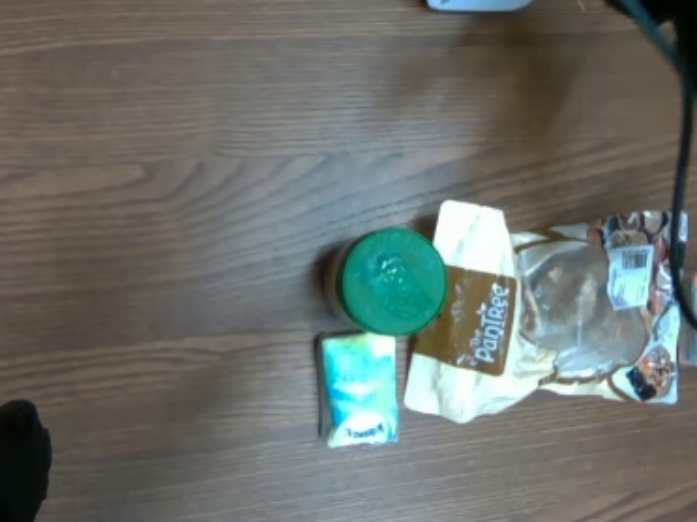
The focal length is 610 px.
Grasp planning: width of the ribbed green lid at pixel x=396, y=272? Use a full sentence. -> A grasp on the ribbed green lid at pixel x=396, y=272 requires a jaw opening of about 0.065 m.
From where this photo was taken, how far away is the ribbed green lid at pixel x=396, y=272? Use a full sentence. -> The z-distance from the camera to the ribbed green lid at pixel x=396, y=272 is 0.369 m.
